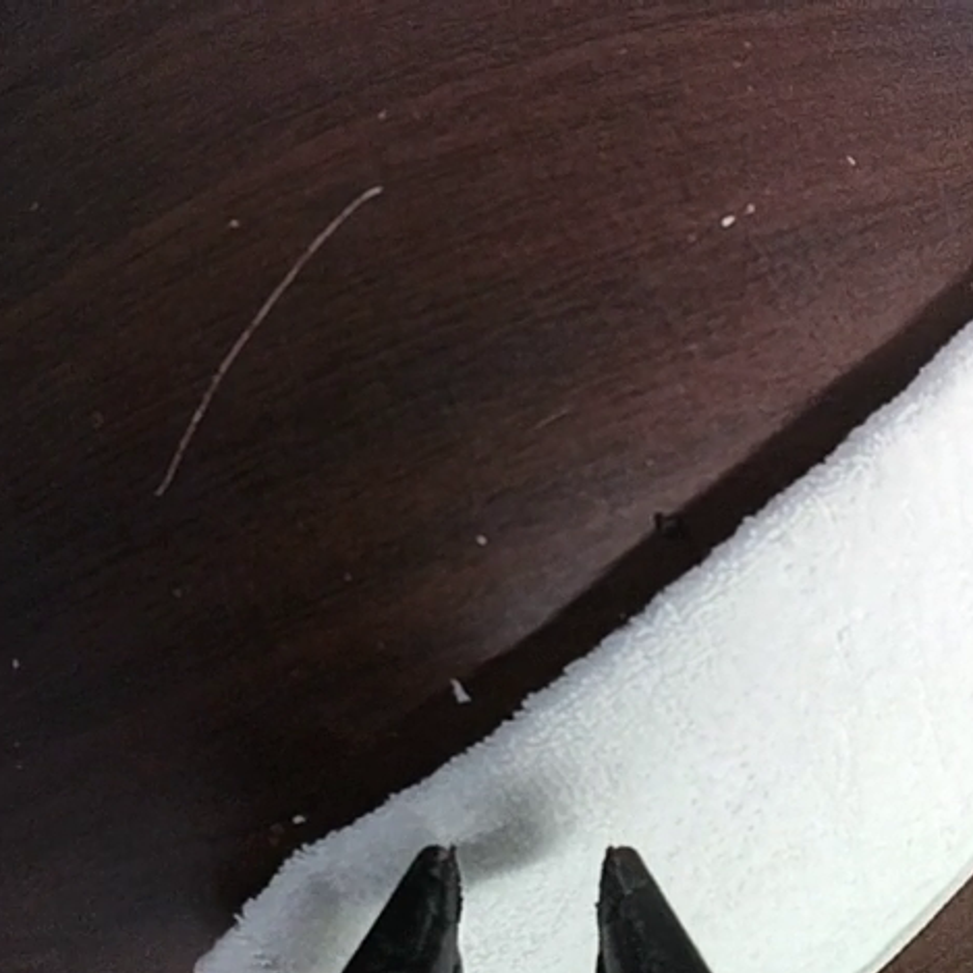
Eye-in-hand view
How big is the sideways gap from the hand to the towel @ x=841, y=710, and which way (m)? Tell me briefly.
For the towel @ x=841, y=710: 0.063 metres right.

Let me know the depth of the towel @ x=841, y=710. Measure in m. Tell me briefly.
About 0.126 metres from the camera.

